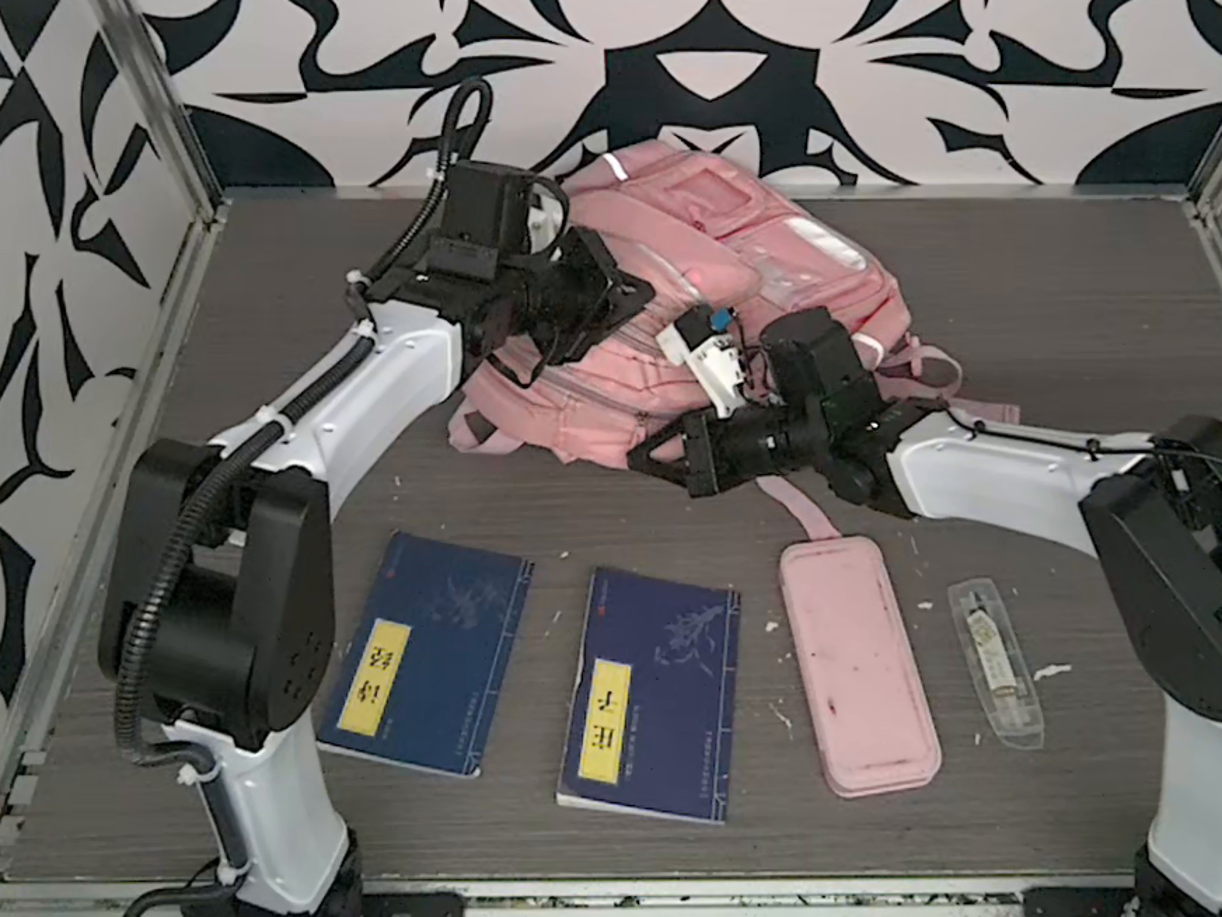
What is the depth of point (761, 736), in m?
0.858
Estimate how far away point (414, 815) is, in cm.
82.6
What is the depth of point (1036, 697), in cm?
86.7
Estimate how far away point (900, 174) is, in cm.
128.6
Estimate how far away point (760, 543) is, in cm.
96.3
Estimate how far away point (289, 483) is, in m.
0.498
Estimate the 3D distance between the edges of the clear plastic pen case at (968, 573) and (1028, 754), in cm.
15.0
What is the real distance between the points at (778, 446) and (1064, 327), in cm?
47.3
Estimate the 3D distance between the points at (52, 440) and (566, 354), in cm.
50.3
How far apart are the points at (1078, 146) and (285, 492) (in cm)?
104.8
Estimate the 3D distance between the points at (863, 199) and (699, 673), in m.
0.624
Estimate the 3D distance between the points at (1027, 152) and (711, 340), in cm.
60.8
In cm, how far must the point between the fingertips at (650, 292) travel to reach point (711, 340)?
8.7
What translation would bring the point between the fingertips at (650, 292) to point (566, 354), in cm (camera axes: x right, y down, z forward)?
-6.6, 5.0, -6.4
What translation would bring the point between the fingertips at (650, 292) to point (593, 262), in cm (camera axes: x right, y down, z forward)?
-4.3, -2.1, -9.7
